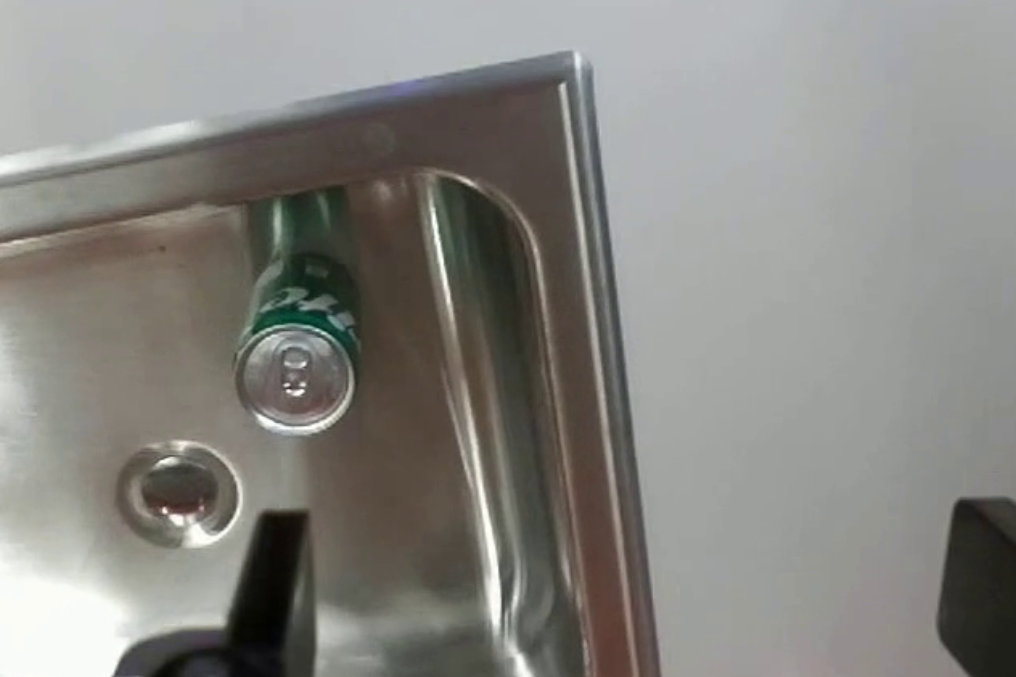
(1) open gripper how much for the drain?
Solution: ~67mm
